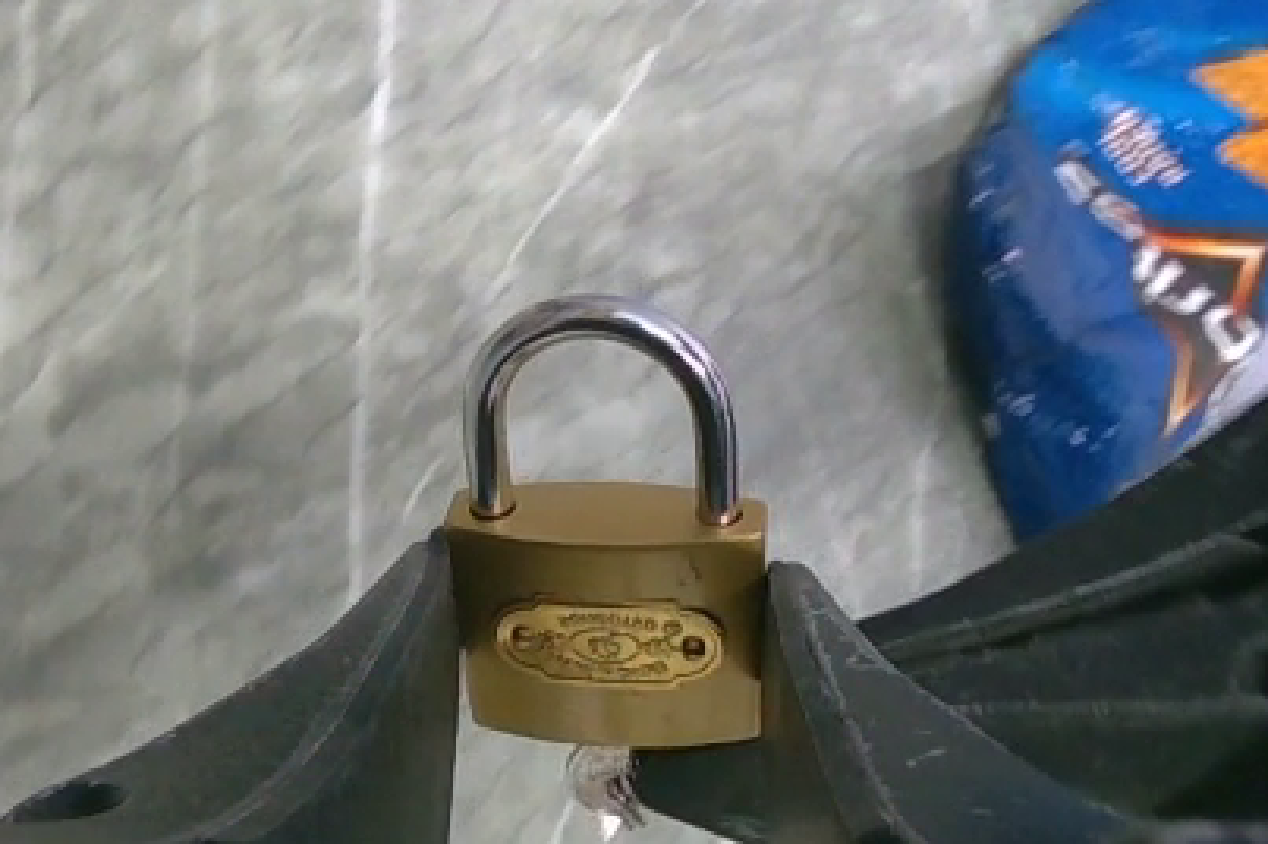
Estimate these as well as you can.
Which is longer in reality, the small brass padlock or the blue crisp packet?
the blue crisp packet
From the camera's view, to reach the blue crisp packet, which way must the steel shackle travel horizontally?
right
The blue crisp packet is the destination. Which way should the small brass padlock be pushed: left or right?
right
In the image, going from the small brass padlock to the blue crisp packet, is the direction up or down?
up
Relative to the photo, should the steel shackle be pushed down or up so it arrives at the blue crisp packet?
up
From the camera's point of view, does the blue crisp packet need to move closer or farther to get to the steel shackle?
closer
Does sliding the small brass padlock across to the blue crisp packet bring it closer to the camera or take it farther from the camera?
farther
